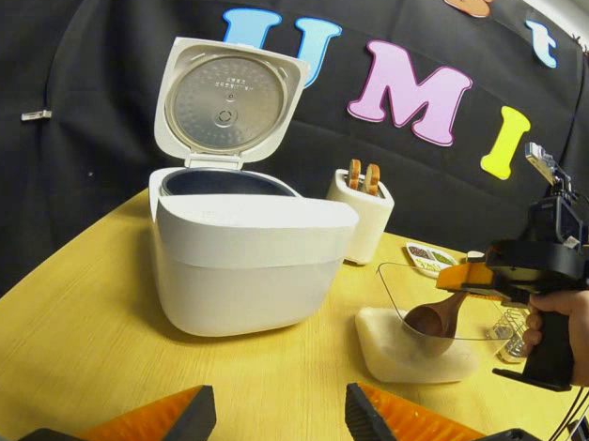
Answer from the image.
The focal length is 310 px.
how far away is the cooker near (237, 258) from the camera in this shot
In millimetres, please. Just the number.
273

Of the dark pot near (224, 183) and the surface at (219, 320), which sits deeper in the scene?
dark pot near (224, 183)

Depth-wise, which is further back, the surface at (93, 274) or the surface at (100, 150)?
surface at (100, 150)

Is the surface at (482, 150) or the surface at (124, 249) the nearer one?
surface at (124, 249)

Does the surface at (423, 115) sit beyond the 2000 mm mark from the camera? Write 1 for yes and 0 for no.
0

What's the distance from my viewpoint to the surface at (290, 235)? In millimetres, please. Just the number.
285

